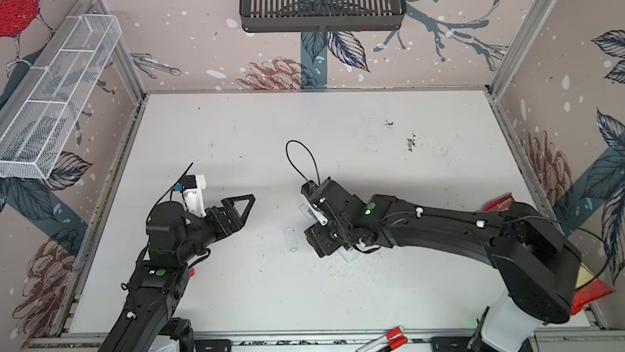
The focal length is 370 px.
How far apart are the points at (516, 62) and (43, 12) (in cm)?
130.1
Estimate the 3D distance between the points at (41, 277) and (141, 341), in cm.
46.3
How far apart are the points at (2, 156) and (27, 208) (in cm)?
17.3
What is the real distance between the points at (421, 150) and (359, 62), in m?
0.35
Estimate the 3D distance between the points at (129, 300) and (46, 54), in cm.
58.3
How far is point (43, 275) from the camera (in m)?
0.83
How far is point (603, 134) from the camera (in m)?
0.82
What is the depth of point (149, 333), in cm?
54.6
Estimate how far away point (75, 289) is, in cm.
89.9
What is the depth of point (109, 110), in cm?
115.7
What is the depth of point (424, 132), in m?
1.12
